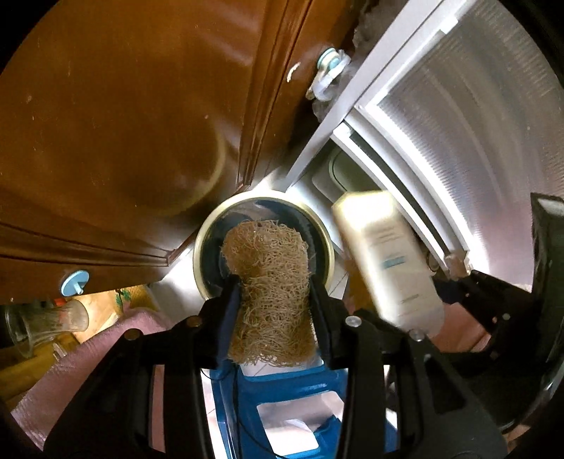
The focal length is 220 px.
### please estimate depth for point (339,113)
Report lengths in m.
0.243m.

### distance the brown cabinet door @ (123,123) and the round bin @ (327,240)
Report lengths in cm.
37.1cm.

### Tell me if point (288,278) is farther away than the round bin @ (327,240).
No.

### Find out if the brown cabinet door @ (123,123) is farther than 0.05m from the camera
Yes.

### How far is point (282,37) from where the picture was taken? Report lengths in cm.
13.0cm.

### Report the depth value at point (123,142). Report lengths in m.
0.106m.

